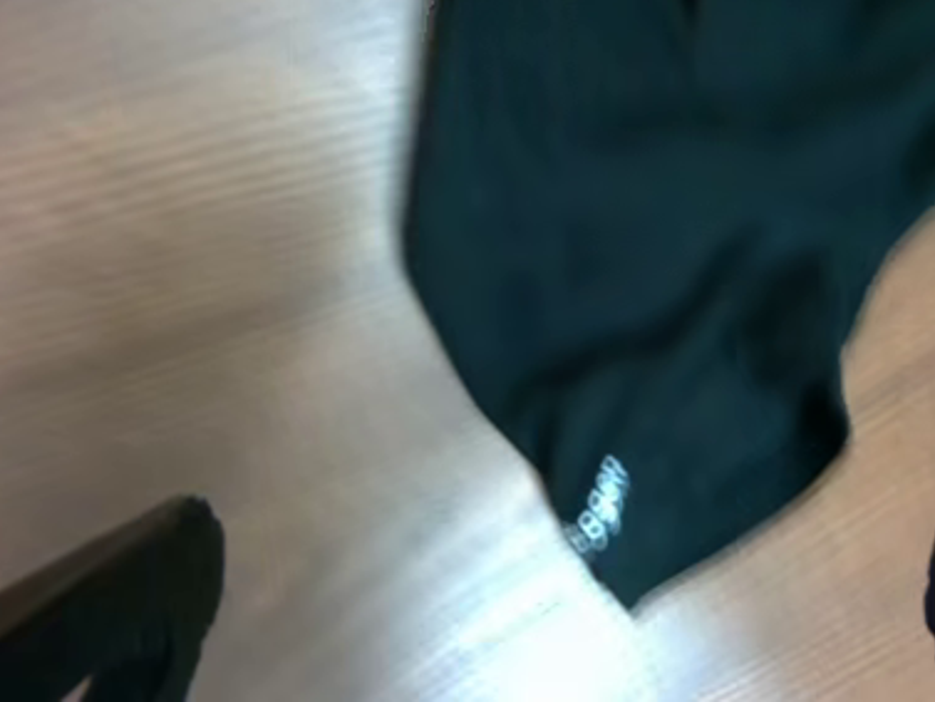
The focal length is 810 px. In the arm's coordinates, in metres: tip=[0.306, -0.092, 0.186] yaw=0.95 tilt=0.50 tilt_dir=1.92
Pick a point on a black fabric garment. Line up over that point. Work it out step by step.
Black fabric garment: pixel (772, 23)
Going straight down, the gripper lands at: (412, 325)
Offset right in the picture ≈ 0.134 m
Offset up in the picture ≈ 0.114 m
Picture right, in the arm's axes = (cos(yaw), sin(yaw)) = (cos(0.95), sin(0.95)) = (0.582, 0.813)
Picture up, in the arm's axes = (-sin(yaw), cos(yaw)) = (-0.813, 0.582)
Move = offset right × picture right + offset up × picture up = 0.134 × (0.582, 0.813) + 0.114 × (-0.813, 0.582) = (-0.015, 0.175) m
Goal = tip + move = (0.306, -0.092) + (-0.015, 0.175) = (0.291, 0.083) m
Distance to move = √((-0.015)² + 0.175²) = 0.176 m
Lined up before the move (within 0.02 m)? 0.176 ≥ 0.02, so no
